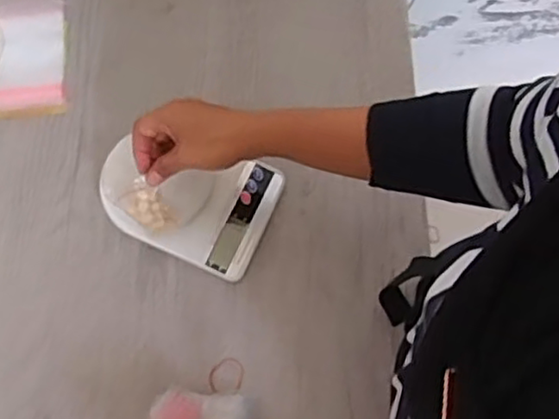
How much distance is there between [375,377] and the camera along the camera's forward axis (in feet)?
2.15

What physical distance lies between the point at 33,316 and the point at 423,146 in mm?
416

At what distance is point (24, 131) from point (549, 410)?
62.3 cm

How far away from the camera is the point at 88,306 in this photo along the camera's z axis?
0.66 meters

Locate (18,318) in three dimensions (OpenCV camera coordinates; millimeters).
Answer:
(-268, 112, 652)

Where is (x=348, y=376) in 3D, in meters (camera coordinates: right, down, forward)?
(0.066, 0.164, 0.655)

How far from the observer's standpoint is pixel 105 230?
68.3 centimetres

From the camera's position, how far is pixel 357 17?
2.514 feet

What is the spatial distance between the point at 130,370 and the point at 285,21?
16.67 inches

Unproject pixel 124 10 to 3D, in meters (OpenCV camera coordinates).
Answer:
(-0.185, -0.238, 0.761)

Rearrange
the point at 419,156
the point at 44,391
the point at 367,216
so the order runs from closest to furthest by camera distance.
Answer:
the point at 419,156
the point at 44,391
the point at 367,216

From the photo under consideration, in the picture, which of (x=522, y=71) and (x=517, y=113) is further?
(x=522, y=71)

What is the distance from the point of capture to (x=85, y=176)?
27.92 inches

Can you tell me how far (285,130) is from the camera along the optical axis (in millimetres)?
538

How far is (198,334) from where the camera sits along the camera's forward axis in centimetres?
66.1

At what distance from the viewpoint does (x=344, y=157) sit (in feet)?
1.80

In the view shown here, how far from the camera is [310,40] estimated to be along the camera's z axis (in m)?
0.76

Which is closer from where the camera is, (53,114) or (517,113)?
(517,113)

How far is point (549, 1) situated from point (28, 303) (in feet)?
3.15

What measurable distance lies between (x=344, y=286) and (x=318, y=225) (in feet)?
0.23

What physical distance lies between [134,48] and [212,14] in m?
0.10

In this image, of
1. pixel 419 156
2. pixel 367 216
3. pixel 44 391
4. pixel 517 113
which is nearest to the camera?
pixel 517 113

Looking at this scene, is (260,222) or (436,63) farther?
(436,63)
